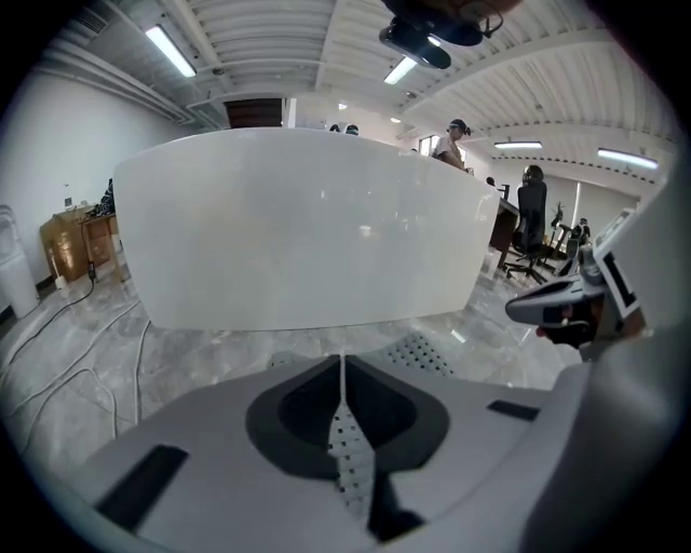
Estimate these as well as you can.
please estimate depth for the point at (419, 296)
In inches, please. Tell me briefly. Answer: About 22.6 inches.
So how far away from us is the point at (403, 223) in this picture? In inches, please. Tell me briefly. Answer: Close to 17.2 inches.
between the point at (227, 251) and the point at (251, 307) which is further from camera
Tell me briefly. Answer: It's the point at (251, 307).
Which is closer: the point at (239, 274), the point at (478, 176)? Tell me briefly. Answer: Going with the point at (239, 274).
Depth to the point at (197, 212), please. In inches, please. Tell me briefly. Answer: About 11.8 inches from the camera.
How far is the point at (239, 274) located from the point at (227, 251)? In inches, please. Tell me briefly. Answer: They're about 2.8 inches apart.
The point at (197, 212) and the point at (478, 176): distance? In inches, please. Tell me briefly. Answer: Around 281.8 inches, point to point.
